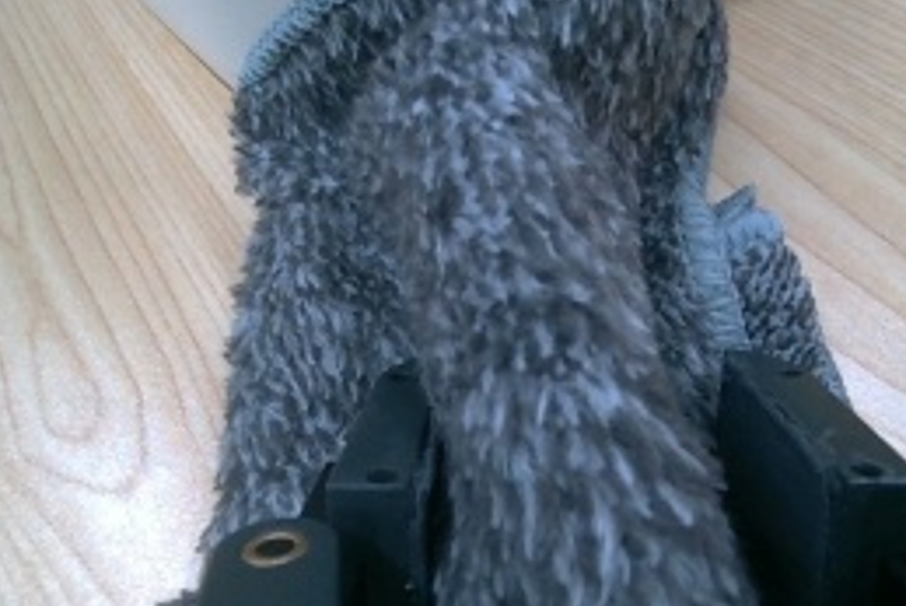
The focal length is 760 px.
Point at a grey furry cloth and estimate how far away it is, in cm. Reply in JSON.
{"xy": [484, 78], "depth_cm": 9.3}
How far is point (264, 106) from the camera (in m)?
0.13
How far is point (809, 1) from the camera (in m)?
0.17
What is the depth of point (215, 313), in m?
0.14
